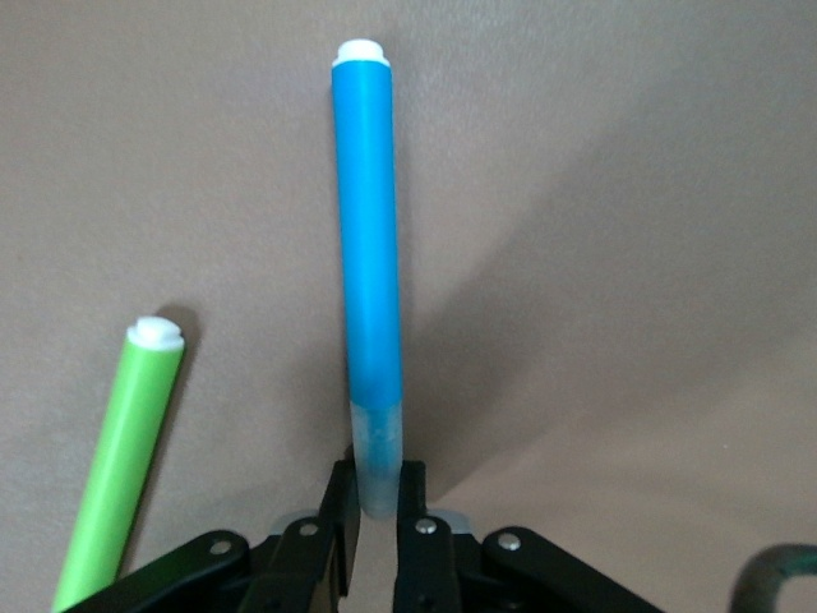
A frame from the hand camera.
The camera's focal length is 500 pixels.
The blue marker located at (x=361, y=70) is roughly 1.4 cm across.
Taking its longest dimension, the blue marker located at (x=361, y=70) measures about 13.1 cm.
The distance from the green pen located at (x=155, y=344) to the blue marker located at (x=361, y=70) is 8.9 cm.
